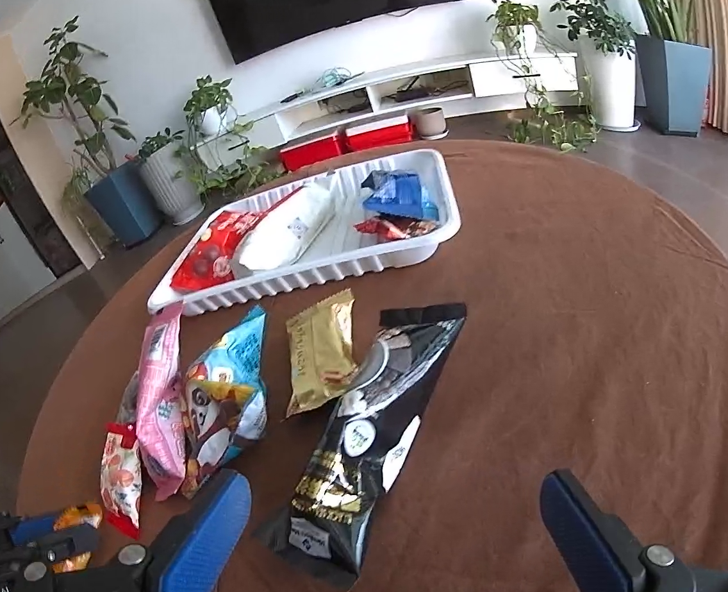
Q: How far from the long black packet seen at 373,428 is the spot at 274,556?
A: 0.075 m
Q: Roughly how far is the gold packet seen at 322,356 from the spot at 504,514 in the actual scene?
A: 0.121 m
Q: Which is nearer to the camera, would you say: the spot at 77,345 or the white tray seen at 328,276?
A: the white tray seen at 328,276
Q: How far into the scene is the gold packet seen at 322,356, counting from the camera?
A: 0.207 m
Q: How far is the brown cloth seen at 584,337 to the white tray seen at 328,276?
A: 0.180 m
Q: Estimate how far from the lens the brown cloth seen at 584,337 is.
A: 0.183 m
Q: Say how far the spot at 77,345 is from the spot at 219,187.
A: 1.893 m
